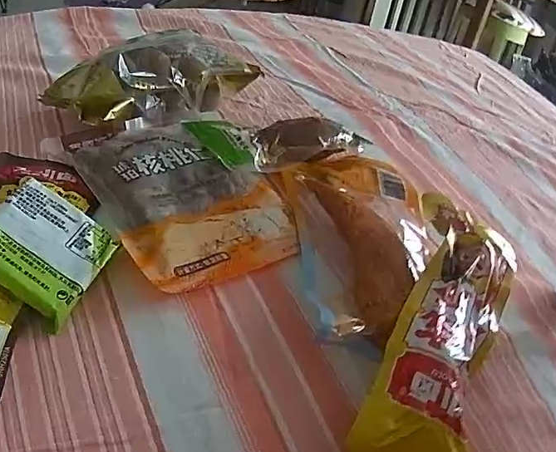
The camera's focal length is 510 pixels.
<question>Need to know the nearer one: the spot at (21,190) or the striped tablecloth @ (152,416).</question>
<answer>striped tablecloth @ (152,416)</answer>
<question>From this vantage point, how far off is the spot at (478,17), in cm? Number only.</question>
<answer>187.7</answer>
<question>Find the real distance, not the image one, between the green packet @ (40,254) and the yellow-red packet @ (435,366). Report lengths in cm. Number only.</question>
<answer>15.9</answer>
<question>In terms of depth, which comes first from the camera: the orange walnut bag @ (202,208) or the gold bag @ (152,80)?</question>
<answer>orange walnut bag</answer>
<question>Work out how far the green packet @ (40,254) is from the camera's viewpoint. Report lengths in cm. Number only.</question>
<answer>18.9</answer>
<question>Going by depth from the camera, is the yellow-red packet @ (435,366) the nearer one relative to the spot at (420,84)? (yes/no)</question>
<answer>yes</answer>
<question>what depth is the spot at (258,363) at
Report lengths in cm. Number only.</question>
<answer>19.8</answer>
